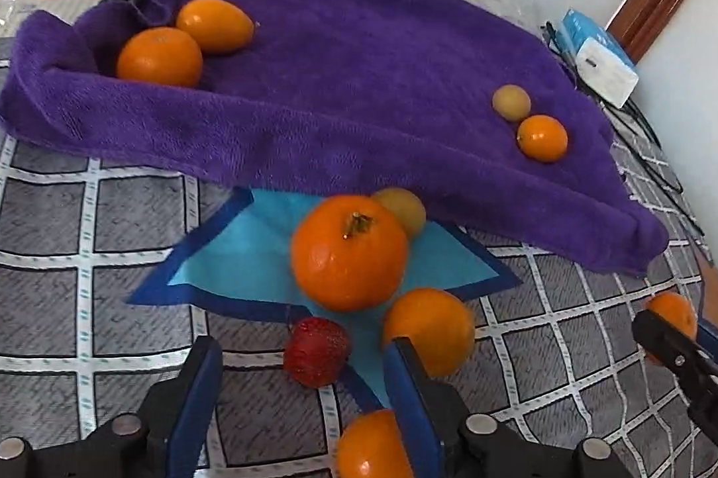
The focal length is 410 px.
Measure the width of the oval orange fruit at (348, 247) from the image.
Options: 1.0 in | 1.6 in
1.6 in
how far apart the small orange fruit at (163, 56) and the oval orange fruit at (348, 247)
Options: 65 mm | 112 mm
112 mm
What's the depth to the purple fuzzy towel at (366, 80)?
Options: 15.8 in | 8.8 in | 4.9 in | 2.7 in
8.8 in
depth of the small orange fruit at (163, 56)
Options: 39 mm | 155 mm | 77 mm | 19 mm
155 mm
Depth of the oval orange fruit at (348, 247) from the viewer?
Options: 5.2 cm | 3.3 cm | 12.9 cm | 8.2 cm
12.9 cm
